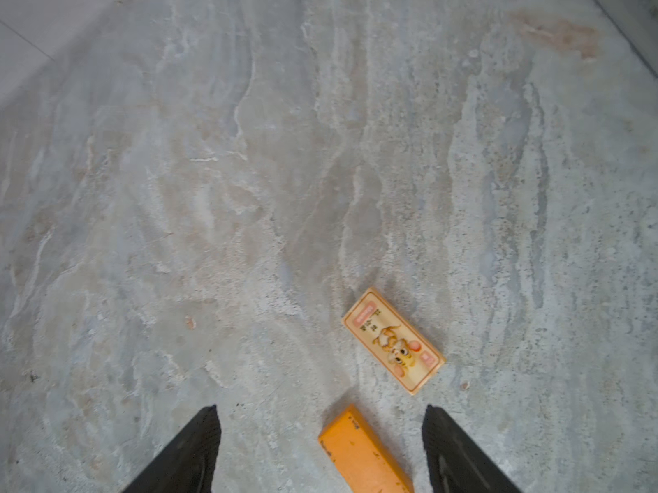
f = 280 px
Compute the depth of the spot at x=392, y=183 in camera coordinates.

19.9 cm

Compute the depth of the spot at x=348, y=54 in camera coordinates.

22.1 cm

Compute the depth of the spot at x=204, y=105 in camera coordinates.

24.4 cm

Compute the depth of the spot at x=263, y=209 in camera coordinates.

21.7 cm

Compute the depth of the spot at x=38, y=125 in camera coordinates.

28.7 cm

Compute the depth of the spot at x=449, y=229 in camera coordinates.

18.6 cm

